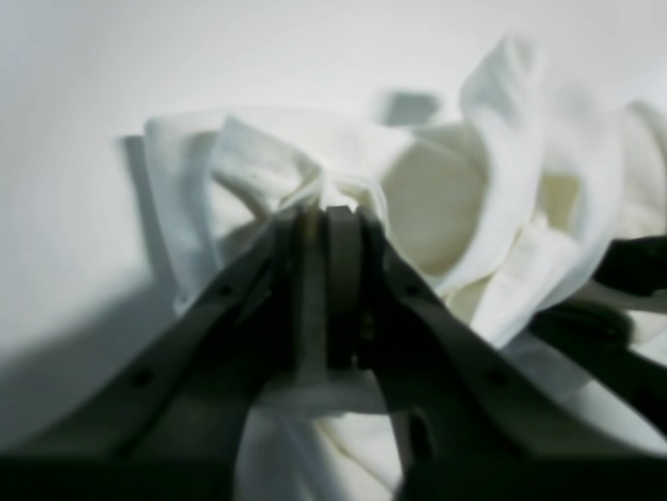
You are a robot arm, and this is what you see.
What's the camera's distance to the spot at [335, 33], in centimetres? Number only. 17.5
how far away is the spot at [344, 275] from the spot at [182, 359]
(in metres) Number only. 0.045
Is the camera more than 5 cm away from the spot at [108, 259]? yep
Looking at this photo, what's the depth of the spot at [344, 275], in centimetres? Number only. 9.7
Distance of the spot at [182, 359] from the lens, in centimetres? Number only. 6.4
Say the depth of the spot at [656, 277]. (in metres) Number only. 0.180
